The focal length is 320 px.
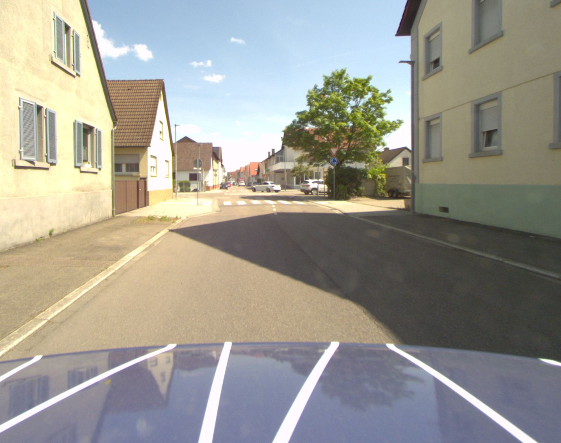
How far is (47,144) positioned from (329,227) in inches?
359

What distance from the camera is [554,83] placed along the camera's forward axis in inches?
327

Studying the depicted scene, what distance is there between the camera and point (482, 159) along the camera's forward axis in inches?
421

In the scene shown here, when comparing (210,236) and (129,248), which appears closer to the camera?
(129,248)

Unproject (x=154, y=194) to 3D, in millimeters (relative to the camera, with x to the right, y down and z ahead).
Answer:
(-8137, -1679, 18898)

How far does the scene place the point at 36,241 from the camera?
7193mm

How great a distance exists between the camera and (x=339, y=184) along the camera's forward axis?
25.9 meters

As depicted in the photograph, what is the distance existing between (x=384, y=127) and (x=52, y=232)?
23513 millimetres

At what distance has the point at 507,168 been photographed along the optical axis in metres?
9.86

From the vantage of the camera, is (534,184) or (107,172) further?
(107,172)

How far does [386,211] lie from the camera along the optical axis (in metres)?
16.4

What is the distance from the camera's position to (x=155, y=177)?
1926cm

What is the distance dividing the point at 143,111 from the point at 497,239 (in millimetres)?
19053

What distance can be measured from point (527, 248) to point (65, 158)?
12.1m

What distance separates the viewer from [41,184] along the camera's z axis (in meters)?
7.27

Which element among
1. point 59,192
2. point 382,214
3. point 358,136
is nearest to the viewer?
point 59,192

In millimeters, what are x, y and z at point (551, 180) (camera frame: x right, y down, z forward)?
(6250, -1069, 8649)

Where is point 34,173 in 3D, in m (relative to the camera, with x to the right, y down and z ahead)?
(-6.19, -1.18, 6.92)

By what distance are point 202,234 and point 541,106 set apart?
9.45 metres

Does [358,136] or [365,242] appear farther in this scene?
[358,136]

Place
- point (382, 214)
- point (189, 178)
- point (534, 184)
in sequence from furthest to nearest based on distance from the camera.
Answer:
point (189, 178)
point (382, 214)
point (534, 184)

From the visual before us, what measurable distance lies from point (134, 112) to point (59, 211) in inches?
516

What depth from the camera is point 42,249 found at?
272 inches
